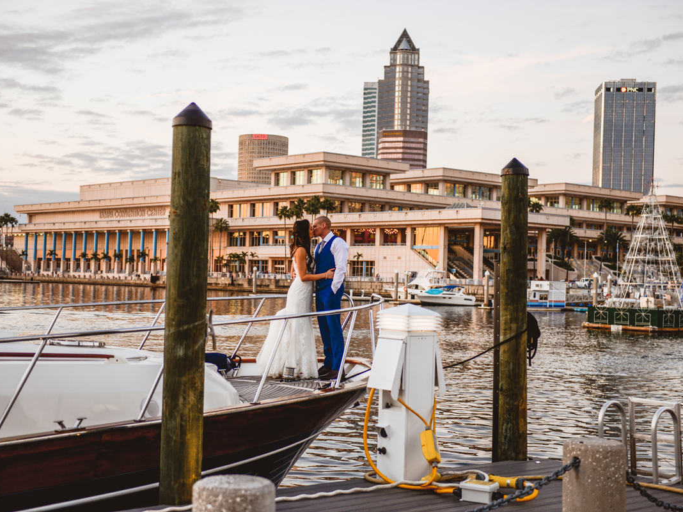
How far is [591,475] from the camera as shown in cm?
439

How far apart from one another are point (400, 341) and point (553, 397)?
1200 cm

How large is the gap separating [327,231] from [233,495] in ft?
20.6

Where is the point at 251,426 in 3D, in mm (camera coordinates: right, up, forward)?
(-806, -1521, 6442)

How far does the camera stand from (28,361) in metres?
5.87

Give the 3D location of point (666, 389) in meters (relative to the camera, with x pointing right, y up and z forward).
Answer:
(8.38, -3.45, 18.61)

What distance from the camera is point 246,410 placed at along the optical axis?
6340mm

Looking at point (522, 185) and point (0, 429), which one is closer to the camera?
point (0, 429)

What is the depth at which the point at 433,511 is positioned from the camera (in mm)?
5352

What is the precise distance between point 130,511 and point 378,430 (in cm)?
211

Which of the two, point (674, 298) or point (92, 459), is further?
point (674, 298)

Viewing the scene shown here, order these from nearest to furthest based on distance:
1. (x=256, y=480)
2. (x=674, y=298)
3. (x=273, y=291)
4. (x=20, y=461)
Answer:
(x=256, y=480) < (x=20, y=461) < (x=674, y=298) < (x=273, y=291)

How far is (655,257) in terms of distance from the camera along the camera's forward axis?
42.8 meters

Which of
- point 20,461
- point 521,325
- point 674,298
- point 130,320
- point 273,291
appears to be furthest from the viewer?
point 273,291

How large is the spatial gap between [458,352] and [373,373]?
20.0 metres

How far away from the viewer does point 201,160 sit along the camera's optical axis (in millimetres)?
5017

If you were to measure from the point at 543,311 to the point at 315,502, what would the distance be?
2200 inches

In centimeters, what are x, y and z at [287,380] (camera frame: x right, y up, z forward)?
(-62, -144, 835)

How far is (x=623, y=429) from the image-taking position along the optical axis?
6.85 meters

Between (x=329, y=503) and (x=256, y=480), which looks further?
(x=329, y=503)

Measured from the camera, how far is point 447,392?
55.4ft

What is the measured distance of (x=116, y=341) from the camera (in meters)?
25.2

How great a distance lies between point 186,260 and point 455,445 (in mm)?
7998
